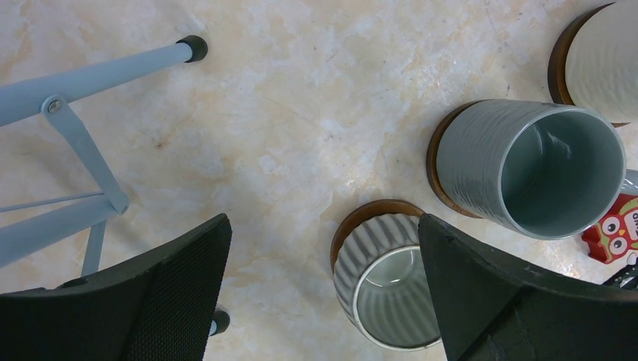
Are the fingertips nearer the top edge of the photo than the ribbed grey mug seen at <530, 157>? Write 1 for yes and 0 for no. 0.
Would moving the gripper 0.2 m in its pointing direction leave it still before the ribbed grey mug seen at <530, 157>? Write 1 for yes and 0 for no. 0
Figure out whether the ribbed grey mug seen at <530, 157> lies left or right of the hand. Going by the photo, right.
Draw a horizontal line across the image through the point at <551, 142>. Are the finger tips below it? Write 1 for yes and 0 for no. 1.
